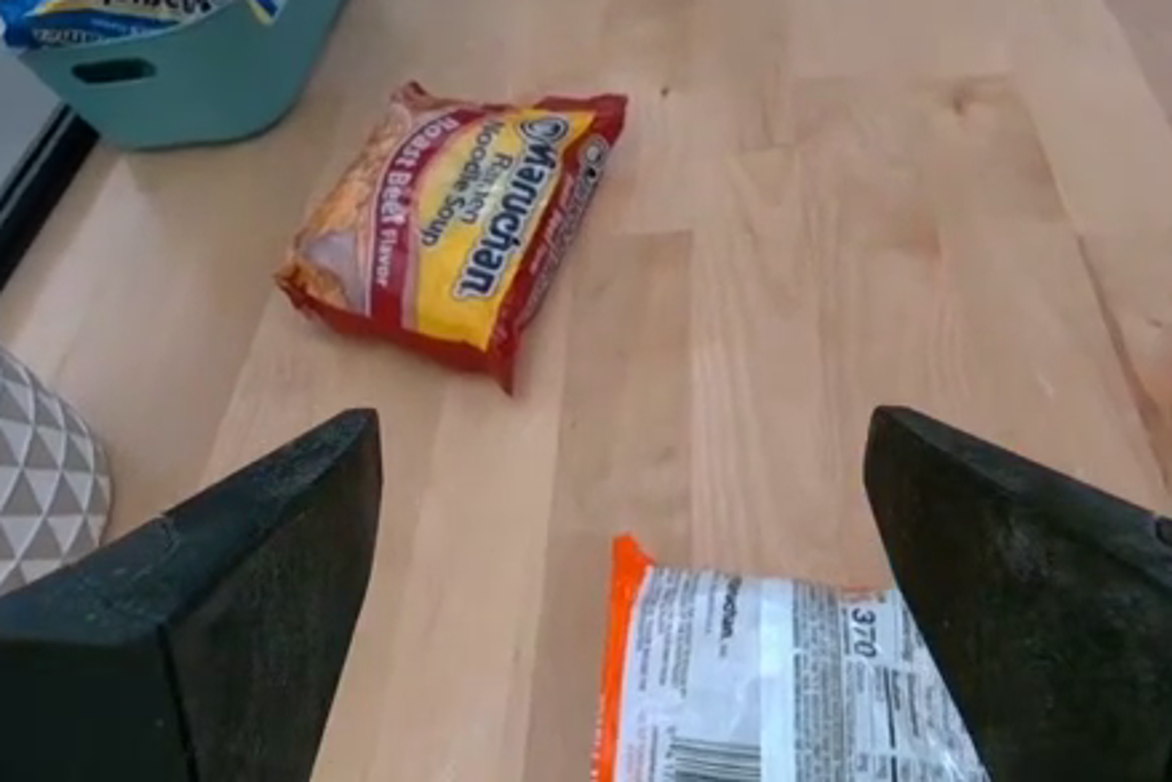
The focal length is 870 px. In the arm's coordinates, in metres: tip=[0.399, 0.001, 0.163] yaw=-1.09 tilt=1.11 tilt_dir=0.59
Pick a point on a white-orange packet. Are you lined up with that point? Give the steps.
White-orange packet: pixel (786, 679)
Where the gripper would land, going straight down: (714, 764)
Gap right in the picture ≈ 0.020 m
Gap up in the picture ≈ 0.017 m
Picture right, in the arm's axes = (cos(yaw), sin(yaw)) = (cos(-1.09), sin(-1.09)) = (0.462, -0.887)
Picture up, in the arm's axes = (-sin(yaw), cos(yaw)) = (0.887, 0.462)
Move = gap right × picture right + gap up × picture up = 0.020 × (0.462, -0.887) + 0.017 × (0.887, 0.462) = (0.024, -0.010) m
New position = tip + move = (0.399, 0.001) + (0.024, -0.010) = (0.423, -0.009) m
Length of the move = √(0.024² + (-0.010)²) = 0.026 m
Lined up (within 0.02 m)? 0.026 ≥ 0.02, so no
